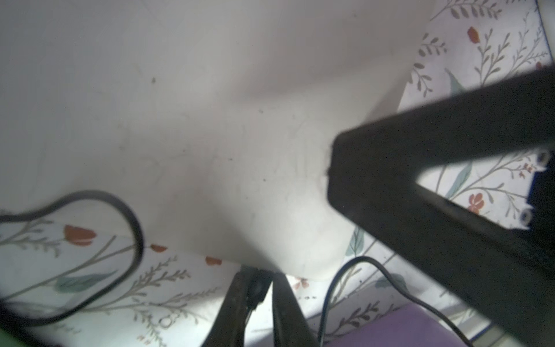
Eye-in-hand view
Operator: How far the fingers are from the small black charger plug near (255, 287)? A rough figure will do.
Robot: Roughly 1 centimetre.
